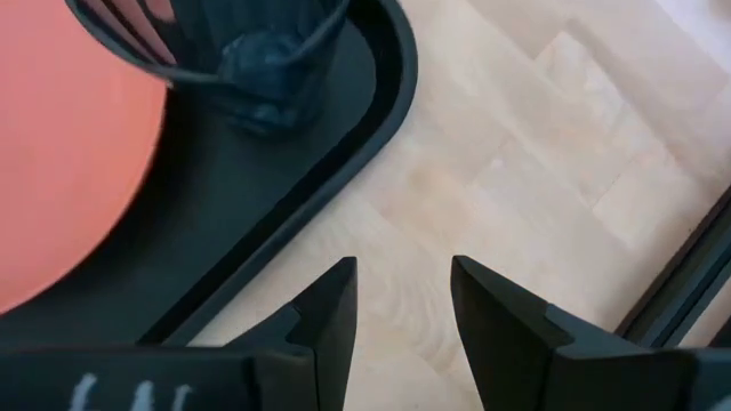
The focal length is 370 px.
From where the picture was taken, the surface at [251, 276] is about 21.0 centimetres away.
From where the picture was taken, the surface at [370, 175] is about 22.7 centimetres away.
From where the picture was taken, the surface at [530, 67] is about 24.4 centimetres away.
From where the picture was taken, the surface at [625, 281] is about 23.9 centimetres away.
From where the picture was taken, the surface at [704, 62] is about 25.9 centimetres away.
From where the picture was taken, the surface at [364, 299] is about 21.9 centimetres away.
